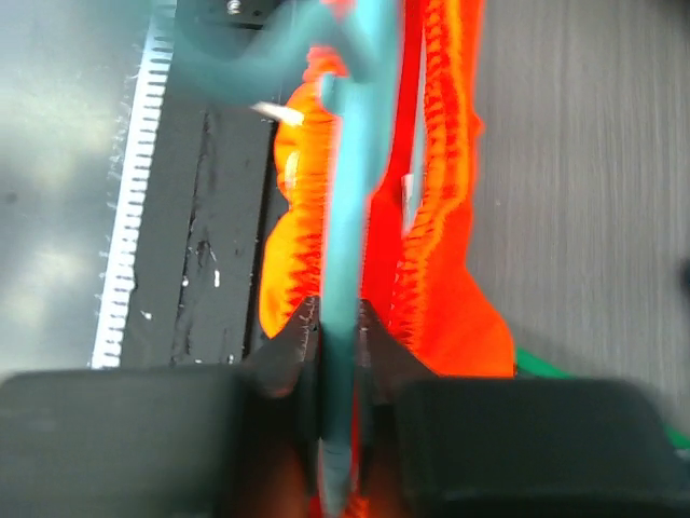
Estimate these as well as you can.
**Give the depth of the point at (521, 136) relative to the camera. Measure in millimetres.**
370 millimetres.

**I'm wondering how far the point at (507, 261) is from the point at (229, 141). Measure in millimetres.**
264 millimetres.

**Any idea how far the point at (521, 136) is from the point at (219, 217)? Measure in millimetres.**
274 millimetres.

